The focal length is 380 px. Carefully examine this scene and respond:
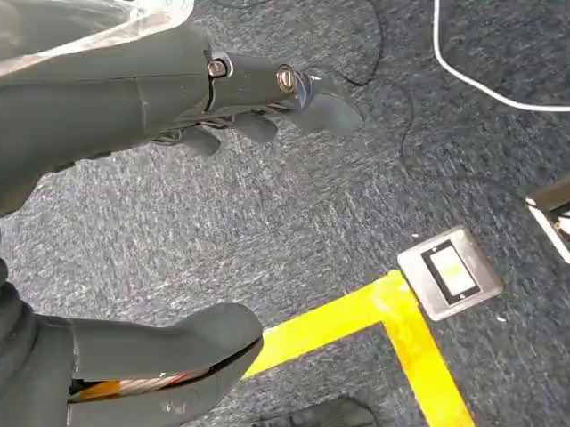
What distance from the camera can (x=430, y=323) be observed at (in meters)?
0.589

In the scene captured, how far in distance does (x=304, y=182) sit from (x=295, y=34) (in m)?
0.297

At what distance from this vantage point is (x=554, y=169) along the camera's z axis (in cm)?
59.4

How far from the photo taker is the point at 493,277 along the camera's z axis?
58.3cm

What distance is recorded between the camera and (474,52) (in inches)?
25.75

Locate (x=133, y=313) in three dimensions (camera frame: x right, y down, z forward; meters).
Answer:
(-0.291, 0.192, 0.713)

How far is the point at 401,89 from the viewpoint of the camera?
2.192 feet

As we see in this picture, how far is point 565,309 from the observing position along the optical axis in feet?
1.830

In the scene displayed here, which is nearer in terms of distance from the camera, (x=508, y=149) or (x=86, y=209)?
(x=508, y=149)

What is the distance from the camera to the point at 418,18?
27.07 inches

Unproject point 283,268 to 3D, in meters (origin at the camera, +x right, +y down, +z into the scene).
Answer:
(-0.003, 0.094, 0.659)

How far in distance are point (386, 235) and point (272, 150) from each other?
0.824ft

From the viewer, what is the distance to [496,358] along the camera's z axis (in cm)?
56.3

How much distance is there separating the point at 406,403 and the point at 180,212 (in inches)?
19.77

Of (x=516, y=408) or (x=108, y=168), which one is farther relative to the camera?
(x=108, y=168)

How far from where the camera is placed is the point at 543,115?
613mm

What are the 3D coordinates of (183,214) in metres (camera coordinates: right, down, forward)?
(-0.196, 0.003, 0.722)

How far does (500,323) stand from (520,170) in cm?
23.5

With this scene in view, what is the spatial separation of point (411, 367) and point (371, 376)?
0.203 ft

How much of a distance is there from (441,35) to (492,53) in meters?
0.089
